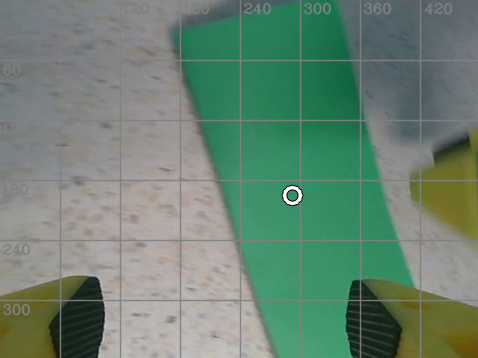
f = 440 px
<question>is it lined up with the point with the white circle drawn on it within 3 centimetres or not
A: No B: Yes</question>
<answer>A</answer>
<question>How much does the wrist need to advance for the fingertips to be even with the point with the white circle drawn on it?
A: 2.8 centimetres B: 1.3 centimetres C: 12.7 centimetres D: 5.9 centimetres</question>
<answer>C</answer>
